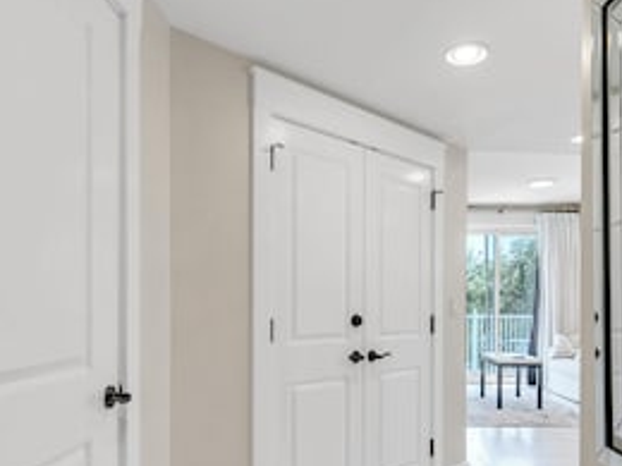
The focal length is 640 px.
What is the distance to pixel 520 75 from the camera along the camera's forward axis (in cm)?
301

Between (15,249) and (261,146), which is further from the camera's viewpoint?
(261,146)

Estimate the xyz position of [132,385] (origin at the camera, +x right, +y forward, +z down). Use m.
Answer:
(-0.52, 1.86, 0.46)

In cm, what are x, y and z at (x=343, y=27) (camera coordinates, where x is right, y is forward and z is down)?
(13, 255, -74)

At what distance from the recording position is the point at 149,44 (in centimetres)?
230

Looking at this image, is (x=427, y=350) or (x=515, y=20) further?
(x=427, y=350)

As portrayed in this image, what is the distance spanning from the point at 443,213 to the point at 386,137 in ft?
2.33

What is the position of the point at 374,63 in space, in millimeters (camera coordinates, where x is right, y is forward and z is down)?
(280, 2890, -695)

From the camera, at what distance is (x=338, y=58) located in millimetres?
2845

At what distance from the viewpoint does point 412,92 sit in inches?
127

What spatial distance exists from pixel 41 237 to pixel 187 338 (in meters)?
1.10

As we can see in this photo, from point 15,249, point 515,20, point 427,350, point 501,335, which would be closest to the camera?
point 15,249

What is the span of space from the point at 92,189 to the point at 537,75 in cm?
214

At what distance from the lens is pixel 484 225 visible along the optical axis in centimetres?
854

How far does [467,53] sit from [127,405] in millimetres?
1947

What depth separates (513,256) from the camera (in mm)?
8928

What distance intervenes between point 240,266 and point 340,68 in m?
0.99

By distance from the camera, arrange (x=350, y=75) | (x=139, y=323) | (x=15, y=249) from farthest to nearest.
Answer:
(x=350, y=75), (x=139, y=323), (x=15, y=249)

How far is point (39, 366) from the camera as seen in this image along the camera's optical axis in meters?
1.37

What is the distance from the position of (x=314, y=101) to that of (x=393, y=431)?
1772 millimetres

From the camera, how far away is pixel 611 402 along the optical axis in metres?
1.43

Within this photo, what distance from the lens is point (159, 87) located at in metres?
2.37

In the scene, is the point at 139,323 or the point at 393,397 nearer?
the point at 139,323
